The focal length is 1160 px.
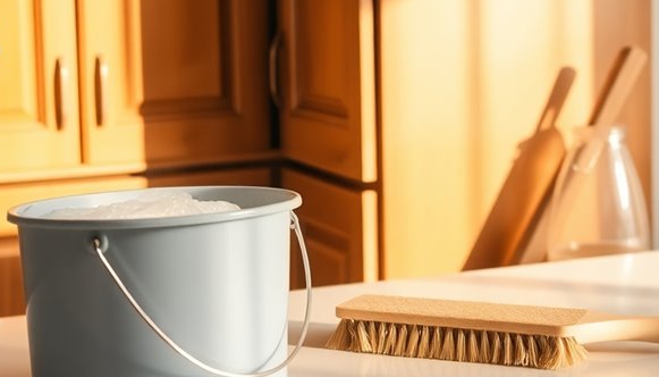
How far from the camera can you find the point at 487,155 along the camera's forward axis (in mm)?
1846

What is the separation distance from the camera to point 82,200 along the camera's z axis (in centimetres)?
72

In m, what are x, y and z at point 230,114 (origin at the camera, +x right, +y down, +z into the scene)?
(-0.17, -0.13, 2.05)

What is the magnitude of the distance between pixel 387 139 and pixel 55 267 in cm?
117

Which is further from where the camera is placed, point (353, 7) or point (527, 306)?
point (353, 7)

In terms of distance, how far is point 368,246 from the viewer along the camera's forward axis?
1.82 meters

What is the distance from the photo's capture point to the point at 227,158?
204 centimetres

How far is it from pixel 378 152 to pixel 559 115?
0.31 meters

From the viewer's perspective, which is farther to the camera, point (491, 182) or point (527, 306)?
point (491, 182)

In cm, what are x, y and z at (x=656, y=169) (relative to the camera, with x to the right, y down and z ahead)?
(58, -3, 211)

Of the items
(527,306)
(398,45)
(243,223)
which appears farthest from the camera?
(398,45)

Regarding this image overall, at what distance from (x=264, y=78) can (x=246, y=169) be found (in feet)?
0.54

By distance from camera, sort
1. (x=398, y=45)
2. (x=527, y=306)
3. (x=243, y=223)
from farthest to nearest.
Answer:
(x=398, y=45), (x=527, y=306), (x=243, y=223)

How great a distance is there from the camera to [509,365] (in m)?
0.76

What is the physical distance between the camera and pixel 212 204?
27.2 inches

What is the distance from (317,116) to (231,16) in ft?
0.83

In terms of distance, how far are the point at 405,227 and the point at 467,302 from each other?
102cm

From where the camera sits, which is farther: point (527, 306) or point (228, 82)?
point (228, 82)

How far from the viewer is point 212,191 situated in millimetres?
755

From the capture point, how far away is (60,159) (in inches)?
75.5

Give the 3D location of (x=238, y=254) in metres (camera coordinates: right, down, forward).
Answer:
(-0.05, 0.04, 0.65)

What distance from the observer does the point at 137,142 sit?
1.97 metres

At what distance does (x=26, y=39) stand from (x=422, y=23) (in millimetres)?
649
